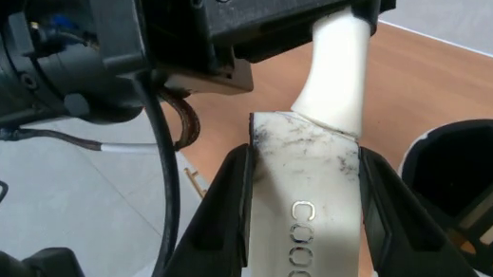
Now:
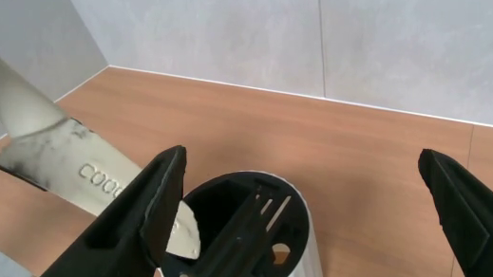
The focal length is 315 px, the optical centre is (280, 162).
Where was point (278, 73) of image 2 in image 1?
[490, 22]
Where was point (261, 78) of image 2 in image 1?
[461, 25]
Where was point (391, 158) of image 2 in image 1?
out of view
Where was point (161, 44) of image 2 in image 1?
out of view
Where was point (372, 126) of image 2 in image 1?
out of view
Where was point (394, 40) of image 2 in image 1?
out of view
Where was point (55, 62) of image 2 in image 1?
out of view
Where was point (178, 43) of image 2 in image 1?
out of view
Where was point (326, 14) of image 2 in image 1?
out of view
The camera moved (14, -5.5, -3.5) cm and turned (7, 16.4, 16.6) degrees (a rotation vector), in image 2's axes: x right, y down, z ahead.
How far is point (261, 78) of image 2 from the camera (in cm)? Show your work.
Same point in image 1: (461, 25)
Lens distortion: small
With the camera's turn undone = (461, 25) rotated by (-7, -16.4, -16.6) degrees = (318, 51)
Disparity in x = 318 − 261 = 57 px
Pixels from centre = 318 − 280 = 38 px
Depth = (focal length × move right − pixels from centre × move ahead) ÷ disparity = (315 × 14 − 38 × (-3.5)) ÷ 57 = (4410 − (-133)) ÷ 57 = 4543 ÷ 57 = 79.7 cm
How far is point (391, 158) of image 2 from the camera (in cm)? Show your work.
Same point in image 1: out of view, so can't triangulate
Depth by eye ≈ 60.1 cm
